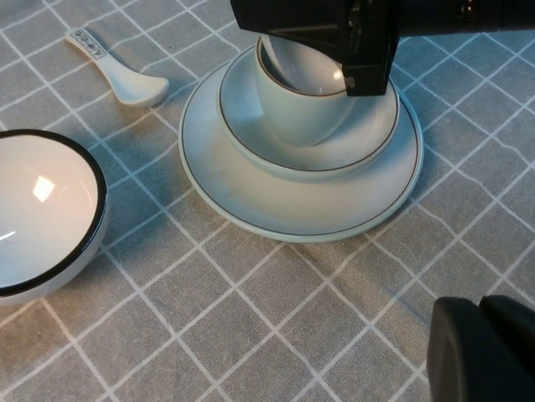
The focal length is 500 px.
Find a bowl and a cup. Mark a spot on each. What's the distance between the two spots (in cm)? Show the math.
Bowl: at (14, 213), depth ≈ 32.6 cm
Cup: at (304, 115), depth ≈ 32.3 cm
Difference in the image plane ≈ 19.7 cm
Depth difference = 32.6 - 32.3 = 0.3 cm
Straight-line distance = sqrt(difference in the image plane^2 + depth difference^2) = sqrt(19.7^2 + 0.3^2) = 19.7 cm
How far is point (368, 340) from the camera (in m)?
0.32
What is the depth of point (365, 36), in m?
0.25
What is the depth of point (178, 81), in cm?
41.6
